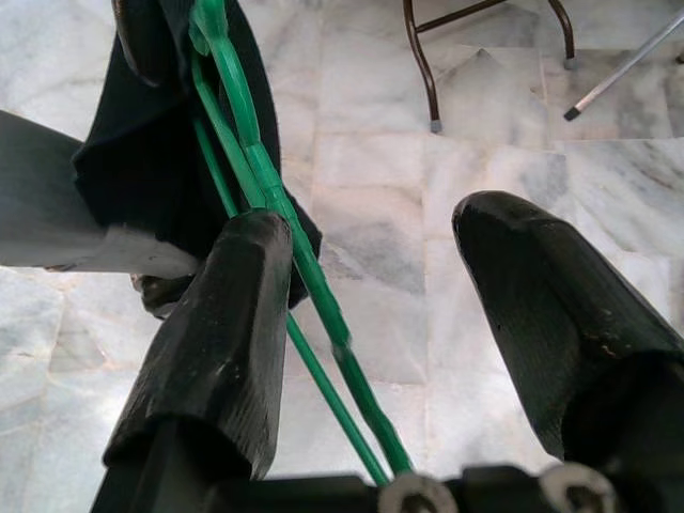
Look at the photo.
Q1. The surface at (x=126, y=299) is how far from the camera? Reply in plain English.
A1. Maybe 0.831 m.

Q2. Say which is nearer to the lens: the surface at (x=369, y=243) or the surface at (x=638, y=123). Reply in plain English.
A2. Looks like the surface at (x=369, y=243).

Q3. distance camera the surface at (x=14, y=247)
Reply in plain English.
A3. 0.219 m.

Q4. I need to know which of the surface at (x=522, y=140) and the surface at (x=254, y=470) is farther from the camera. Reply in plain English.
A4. The surface at (x=522, y=140).

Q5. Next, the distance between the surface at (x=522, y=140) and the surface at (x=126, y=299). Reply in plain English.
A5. About 0.934 m, straight-line.

